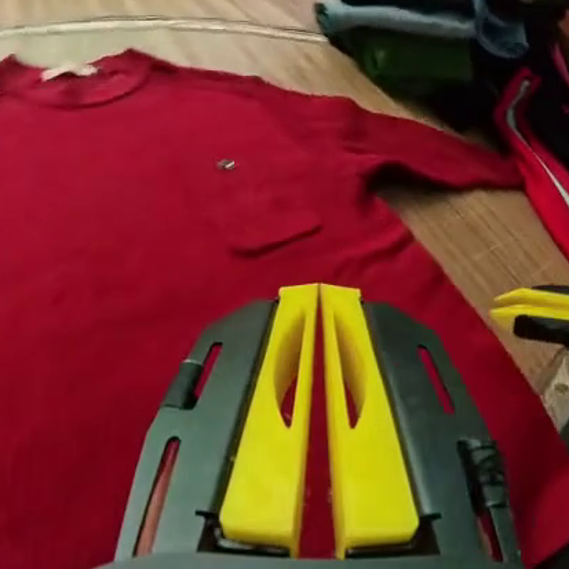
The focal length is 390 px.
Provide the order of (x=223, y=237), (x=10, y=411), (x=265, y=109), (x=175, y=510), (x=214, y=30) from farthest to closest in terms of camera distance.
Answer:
(x=214, y=30) > (x=265, y=109) > (x=223, y=237) > (x=10, y=411) > (x=175, y=510)

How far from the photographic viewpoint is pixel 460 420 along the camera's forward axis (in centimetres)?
7.7

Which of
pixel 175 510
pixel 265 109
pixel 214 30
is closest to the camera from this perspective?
pixel 175 510

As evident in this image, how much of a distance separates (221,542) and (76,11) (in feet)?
2.553

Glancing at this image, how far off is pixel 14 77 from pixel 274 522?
51.2 centimetres

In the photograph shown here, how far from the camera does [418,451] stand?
71 mm

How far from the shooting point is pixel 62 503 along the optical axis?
18.7 centimetres

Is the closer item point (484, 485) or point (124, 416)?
point (484, 485)

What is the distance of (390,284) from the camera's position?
1.237 ft

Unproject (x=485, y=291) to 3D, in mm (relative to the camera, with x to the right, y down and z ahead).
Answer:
(246, 7, 440)

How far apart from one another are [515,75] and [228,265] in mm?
842

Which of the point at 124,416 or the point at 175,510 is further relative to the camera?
the point at 124,416

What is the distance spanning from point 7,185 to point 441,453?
0.376 meters

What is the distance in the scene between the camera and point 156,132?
1.299ft

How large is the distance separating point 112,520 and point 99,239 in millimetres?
208

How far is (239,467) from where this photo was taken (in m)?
0.071

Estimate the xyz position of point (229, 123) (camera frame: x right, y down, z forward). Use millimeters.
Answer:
(-68, -193, 449)

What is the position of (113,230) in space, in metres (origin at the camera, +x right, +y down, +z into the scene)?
(-0.142, -0.045, 0.309)

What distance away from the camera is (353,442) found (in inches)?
2.97

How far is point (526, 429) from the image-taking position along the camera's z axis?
325 mm

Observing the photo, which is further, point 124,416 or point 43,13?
point 43,13

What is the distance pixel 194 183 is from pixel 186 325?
0.157 m

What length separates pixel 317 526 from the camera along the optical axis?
21.8 cm
